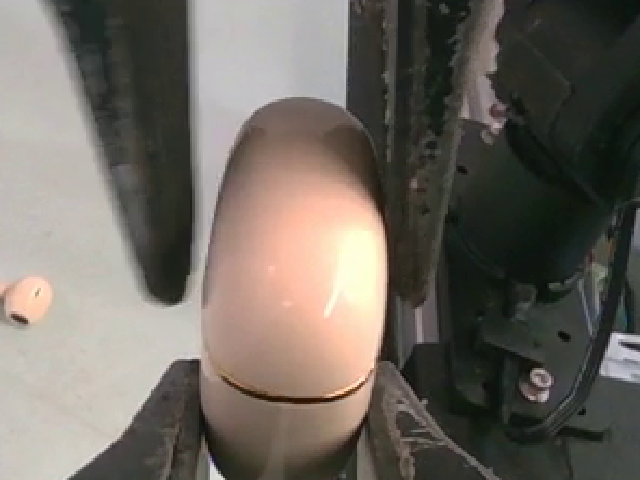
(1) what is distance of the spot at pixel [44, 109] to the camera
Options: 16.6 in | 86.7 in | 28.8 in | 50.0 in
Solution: 16.6 in
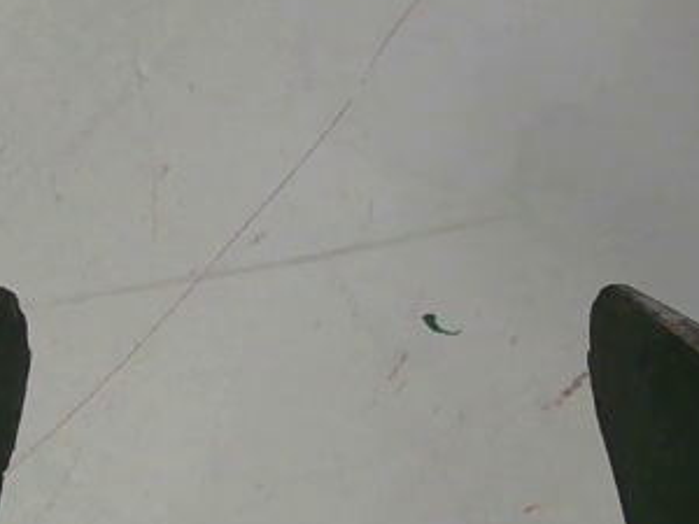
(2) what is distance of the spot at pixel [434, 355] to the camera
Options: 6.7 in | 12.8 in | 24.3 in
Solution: 12.8 in
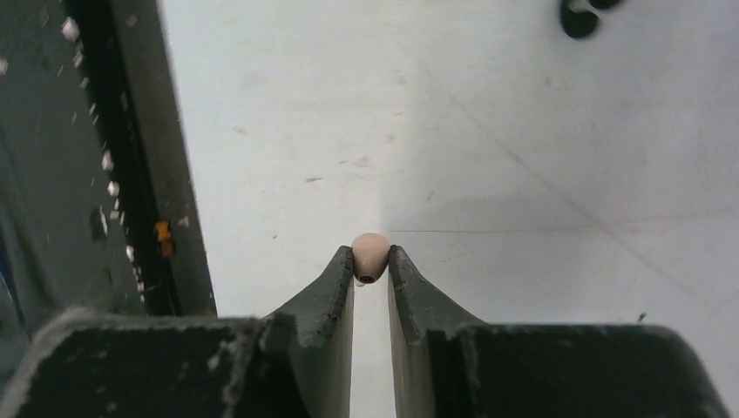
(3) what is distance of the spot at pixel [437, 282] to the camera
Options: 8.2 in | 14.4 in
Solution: 8.2 in
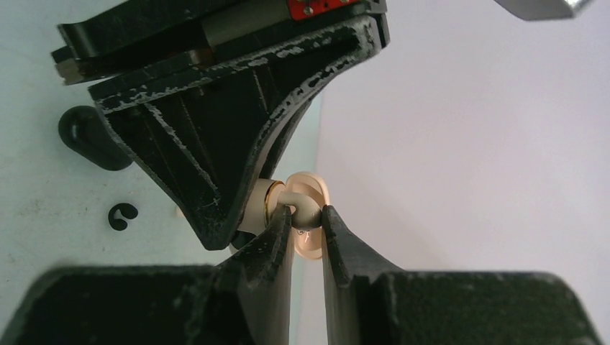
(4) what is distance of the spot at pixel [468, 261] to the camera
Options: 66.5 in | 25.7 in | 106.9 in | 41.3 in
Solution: 25.7 in
